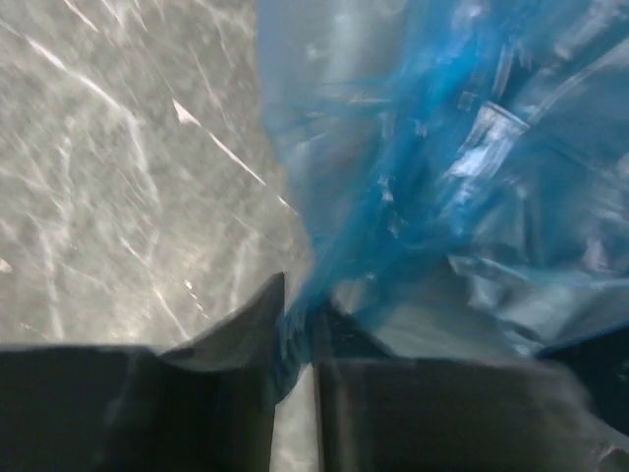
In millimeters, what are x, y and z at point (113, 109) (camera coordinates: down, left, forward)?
(-101, 157, 300)

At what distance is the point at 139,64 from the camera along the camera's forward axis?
11.97 inches

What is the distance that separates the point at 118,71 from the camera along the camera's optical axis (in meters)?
0.30

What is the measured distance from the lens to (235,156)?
0.32 meters

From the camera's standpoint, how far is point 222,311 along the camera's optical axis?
0.31 meters

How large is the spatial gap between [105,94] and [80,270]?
13.9cm

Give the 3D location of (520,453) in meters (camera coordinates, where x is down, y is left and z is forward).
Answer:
(0.016, -0.016, 0.029)

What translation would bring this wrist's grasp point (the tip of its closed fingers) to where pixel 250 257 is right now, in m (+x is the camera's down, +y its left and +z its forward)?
(-0.002, 0.046, 0.167)

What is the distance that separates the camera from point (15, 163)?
28.8 cm

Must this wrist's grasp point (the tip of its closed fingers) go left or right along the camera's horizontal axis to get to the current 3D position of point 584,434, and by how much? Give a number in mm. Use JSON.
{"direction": "right", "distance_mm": 28}

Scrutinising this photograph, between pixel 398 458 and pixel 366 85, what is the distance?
31.9cm

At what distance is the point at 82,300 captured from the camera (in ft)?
0.97

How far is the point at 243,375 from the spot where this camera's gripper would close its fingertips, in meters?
0.08

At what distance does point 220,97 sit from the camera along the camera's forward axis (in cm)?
31.4

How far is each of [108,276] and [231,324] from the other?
0.806 ft

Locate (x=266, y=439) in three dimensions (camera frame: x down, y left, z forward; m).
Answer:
(0.054, 0.013, 0.103)

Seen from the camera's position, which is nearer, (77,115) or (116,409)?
(116,409)

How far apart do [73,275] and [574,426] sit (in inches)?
13.16

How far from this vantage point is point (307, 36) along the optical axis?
0.32m

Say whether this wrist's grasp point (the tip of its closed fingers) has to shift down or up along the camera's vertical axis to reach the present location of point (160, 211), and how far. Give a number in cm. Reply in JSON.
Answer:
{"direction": "up", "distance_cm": 3.9}

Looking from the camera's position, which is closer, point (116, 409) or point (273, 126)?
point (116, 409)

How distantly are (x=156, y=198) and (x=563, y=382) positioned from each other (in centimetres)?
31.2

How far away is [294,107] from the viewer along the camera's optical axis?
0.32 m

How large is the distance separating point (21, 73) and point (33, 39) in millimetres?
28

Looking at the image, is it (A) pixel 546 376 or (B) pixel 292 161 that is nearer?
(A) pixel 546 376
